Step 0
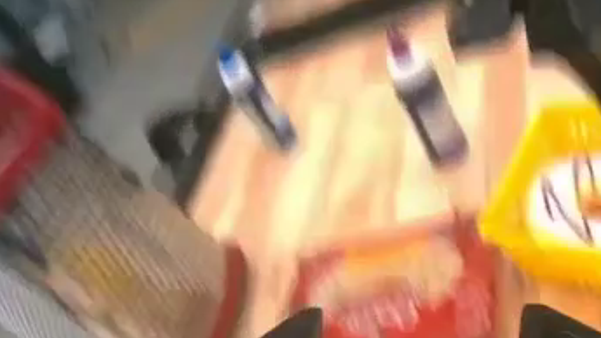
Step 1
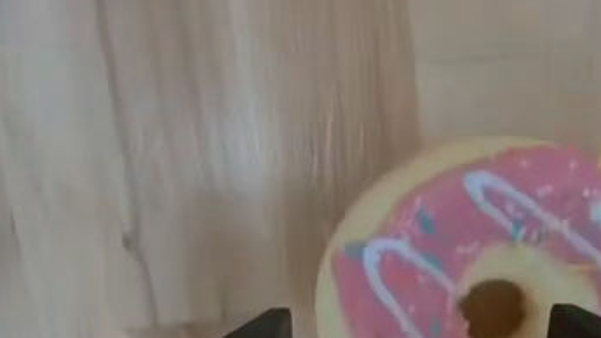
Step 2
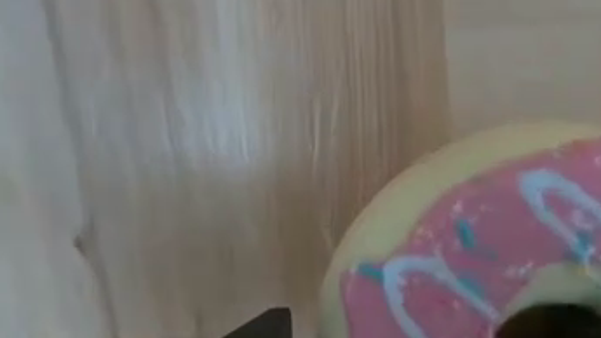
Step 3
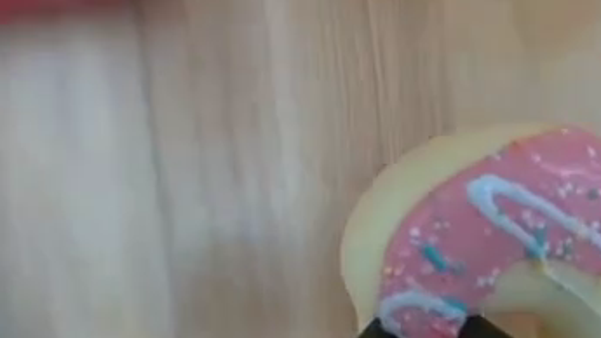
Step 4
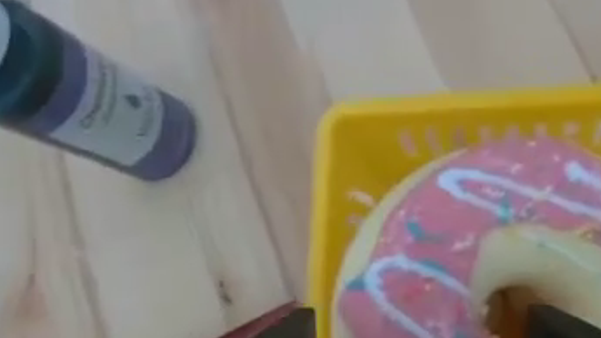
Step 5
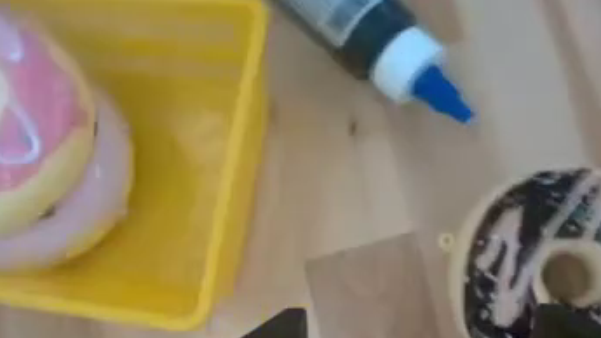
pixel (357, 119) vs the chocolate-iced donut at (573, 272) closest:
chocolate-iced donut at (573, 272)
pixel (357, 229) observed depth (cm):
22.9
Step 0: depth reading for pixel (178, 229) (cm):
44.1
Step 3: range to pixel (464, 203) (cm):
9.0
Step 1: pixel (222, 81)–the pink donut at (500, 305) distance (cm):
8.7
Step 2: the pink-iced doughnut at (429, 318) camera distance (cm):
8.8
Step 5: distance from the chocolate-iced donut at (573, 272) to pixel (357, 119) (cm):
10.8
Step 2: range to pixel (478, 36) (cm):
11.2
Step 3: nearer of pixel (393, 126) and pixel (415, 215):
pixel (415, 215)
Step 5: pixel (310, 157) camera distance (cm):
24.2
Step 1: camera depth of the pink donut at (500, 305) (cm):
11.8
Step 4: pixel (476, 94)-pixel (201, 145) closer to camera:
pixel (476, 94)
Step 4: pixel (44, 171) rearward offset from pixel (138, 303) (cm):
3.5
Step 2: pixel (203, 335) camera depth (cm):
12.5
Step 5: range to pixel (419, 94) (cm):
21.8
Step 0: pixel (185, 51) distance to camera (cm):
368.0
